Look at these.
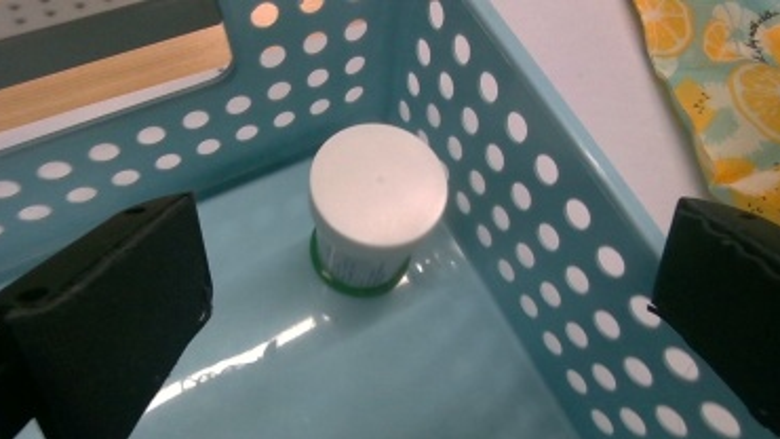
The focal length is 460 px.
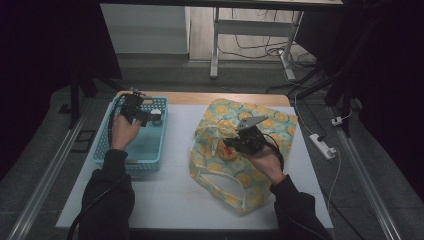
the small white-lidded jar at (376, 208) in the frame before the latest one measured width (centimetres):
3.8
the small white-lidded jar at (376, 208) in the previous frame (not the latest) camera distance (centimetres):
12.9
